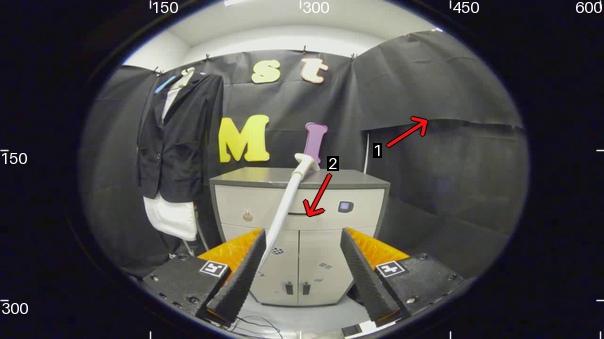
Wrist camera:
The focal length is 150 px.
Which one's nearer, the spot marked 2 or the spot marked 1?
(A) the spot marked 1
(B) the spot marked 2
(B) the spot marked 2
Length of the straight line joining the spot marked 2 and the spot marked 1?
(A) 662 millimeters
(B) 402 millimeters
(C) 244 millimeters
(A) 662 millimeters
